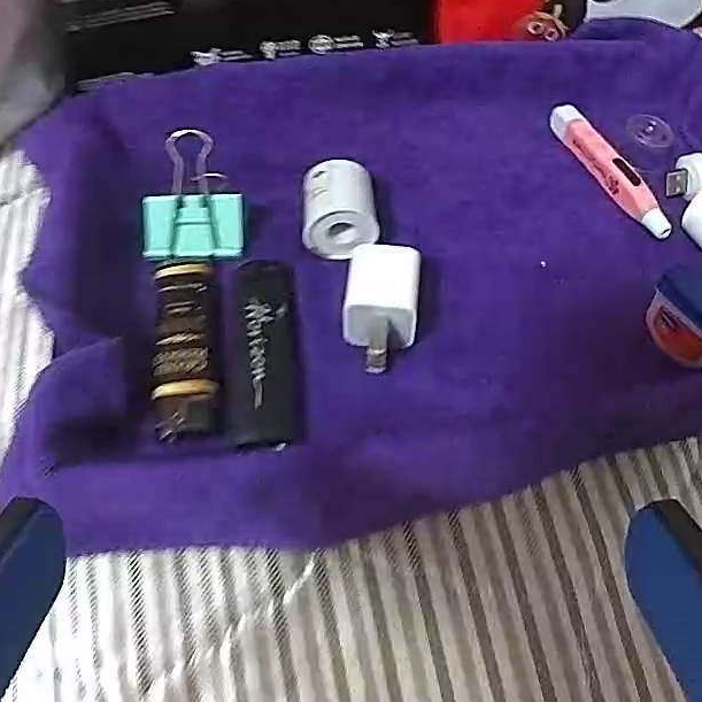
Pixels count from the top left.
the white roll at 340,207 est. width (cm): 3.0
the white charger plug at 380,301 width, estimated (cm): 2.7
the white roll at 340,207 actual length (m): 0.042
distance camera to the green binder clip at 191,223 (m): 0.293
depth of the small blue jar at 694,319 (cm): 24.3
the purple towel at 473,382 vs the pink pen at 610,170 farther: pink pen
